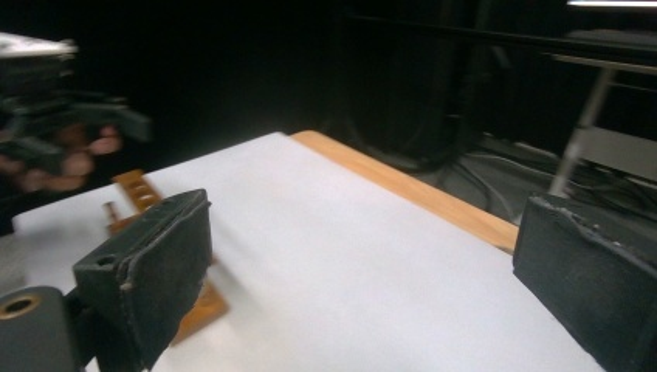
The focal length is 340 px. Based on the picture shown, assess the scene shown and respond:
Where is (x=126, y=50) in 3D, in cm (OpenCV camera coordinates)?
(-66.6, -44.7, 110.5)

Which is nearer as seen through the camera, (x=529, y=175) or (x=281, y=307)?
(x=281, y=307)

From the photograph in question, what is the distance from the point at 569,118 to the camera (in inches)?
74.00

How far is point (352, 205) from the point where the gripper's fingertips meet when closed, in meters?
0.45

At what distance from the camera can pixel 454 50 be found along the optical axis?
1541 mm

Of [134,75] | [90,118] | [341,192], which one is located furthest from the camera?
[134,75]

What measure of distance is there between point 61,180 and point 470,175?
1.84 metres

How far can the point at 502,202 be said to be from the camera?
1644 millimetres

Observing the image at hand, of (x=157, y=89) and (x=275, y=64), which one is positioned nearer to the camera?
(x=157, y=89)

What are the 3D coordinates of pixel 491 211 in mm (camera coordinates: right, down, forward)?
(773, 123, 1580)

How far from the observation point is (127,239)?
67 millimetres

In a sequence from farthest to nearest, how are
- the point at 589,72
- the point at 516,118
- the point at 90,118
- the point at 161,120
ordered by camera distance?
the point at 516,118
the point at 589,72
the point at 161,120
the point at 90,118

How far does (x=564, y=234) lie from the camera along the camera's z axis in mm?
75

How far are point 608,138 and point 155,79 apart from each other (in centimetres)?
182.1

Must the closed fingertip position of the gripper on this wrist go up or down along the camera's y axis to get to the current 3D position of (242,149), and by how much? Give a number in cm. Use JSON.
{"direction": "up", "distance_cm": 8.5}

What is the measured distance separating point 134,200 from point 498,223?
539mm

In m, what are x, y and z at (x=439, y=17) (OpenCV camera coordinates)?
(0.455, -0.684, 1.367)

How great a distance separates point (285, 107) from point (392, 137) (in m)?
0.58

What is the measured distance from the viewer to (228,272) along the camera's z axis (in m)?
0.43

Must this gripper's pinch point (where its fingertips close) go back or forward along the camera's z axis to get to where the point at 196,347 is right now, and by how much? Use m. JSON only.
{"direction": "forward", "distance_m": 0.233}

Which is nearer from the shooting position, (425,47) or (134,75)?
(134,75)

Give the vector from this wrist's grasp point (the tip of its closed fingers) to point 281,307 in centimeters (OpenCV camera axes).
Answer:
(-6.3, 13.5, 27.6)

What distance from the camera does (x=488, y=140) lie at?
2226mm

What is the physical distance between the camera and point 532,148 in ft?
6.82

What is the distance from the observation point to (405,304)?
1.281 ft

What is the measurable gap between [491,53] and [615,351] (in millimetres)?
1655

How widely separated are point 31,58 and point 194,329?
1.011 ft
